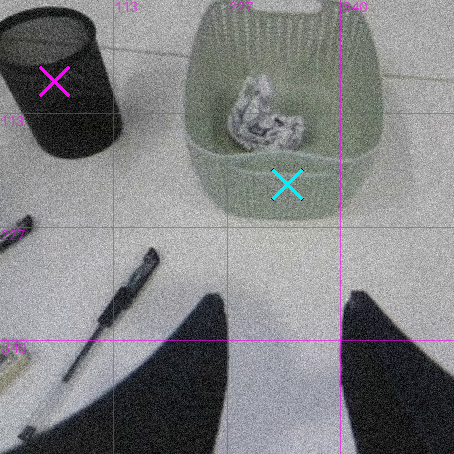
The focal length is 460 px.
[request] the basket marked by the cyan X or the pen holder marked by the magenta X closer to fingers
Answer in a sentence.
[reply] Closest is the basket.
